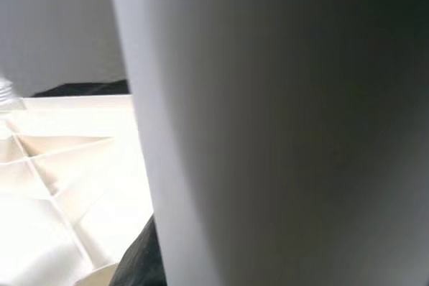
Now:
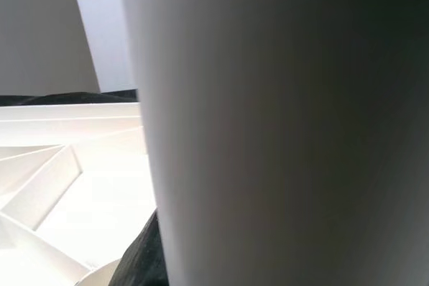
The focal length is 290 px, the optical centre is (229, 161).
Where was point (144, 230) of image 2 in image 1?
on the gripper
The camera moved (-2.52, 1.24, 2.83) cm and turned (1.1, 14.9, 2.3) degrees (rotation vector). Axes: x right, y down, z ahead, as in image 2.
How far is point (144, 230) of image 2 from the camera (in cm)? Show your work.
Match in image 1: it moves with the camera, so can't triangulate
Estimated depth ≈ 8.4 cm
